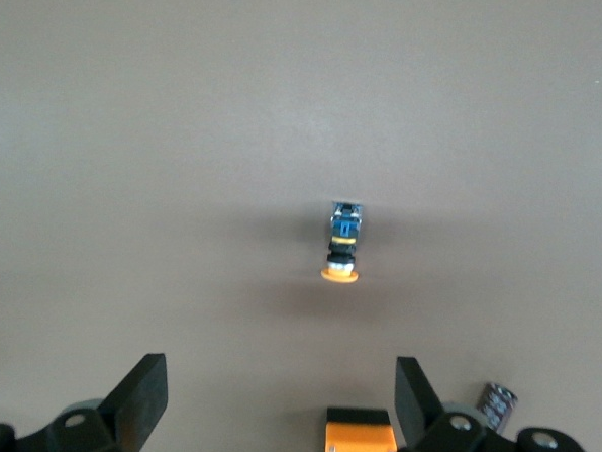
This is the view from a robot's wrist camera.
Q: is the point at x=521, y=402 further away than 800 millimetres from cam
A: no
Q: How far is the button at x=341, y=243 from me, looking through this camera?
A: 388 millimetres
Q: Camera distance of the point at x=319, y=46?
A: 397 millimetres
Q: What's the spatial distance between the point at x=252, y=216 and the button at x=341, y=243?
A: 105 millimetres
